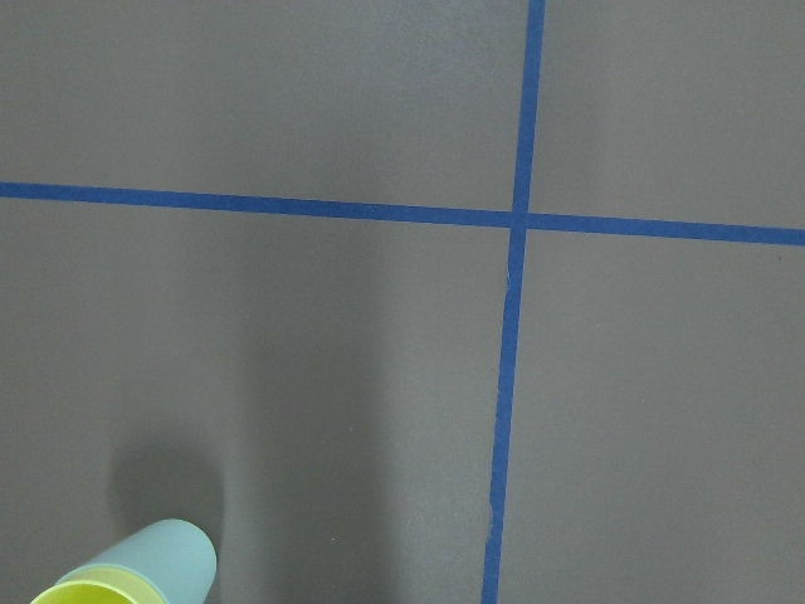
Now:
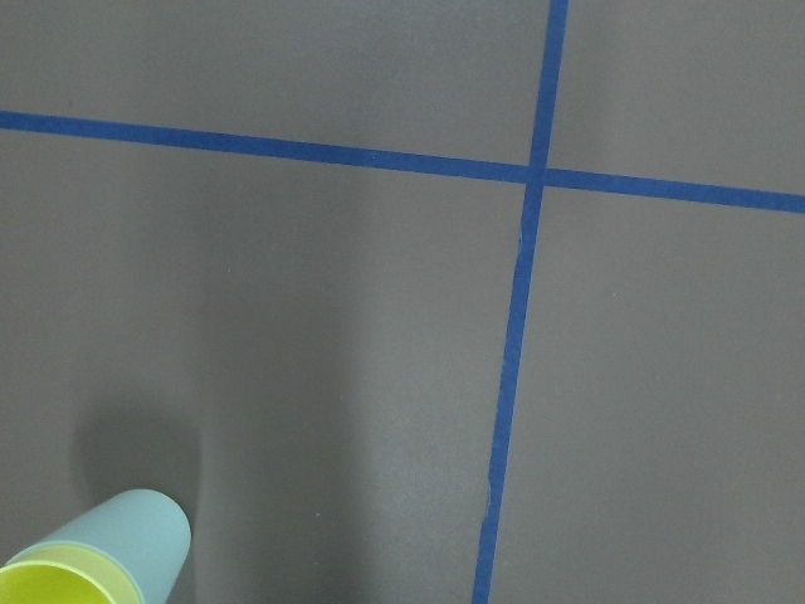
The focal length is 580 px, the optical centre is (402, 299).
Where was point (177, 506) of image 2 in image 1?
[204, 534]
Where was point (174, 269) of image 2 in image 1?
[198, 317]
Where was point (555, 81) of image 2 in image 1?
[531, 136]
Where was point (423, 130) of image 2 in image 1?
[415, 184]
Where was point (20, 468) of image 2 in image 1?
[63, 502]
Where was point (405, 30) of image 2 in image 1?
[396, 99]
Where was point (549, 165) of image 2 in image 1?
[530, 210]
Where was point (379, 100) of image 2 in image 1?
[375, 160]
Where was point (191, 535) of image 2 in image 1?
[218, 560]
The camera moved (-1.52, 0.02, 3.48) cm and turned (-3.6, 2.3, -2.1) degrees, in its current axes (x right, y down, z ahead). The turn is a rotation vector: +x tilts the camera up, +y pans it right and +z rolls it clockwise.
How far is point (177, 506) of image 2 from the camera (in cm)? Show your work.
Same point in image 1: (204, 534)
Lens distortion: small
Corrected for the turn = (204, 534) rotated by (3.6, -2.3, 2.1) degrees = (175, 488)
Disparity in y = 488 - 506 = -18 px
Pixels from centre = 488 - 299 = 189 px
Depth = (focal length * move down - pixels from centre * move ahead) / disparity = (580 * 0.02 - 189 * 3.48) / (-18) = (11.6 - 657.72) / (-18) = -646.12 / (-18) = 35.9 cm
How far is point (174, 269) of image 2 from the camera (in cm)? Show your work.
Same point in image 1: (198, 317)
Lens distortion: small
Corrected for the turn = (198, 317) rotated by (3.6, -2.3, 2.1) degrees = (171, 273)
Disparity in y = 273 - 269 = 4 px, too small to triangulate
Estimated depth: about 34.4 cm
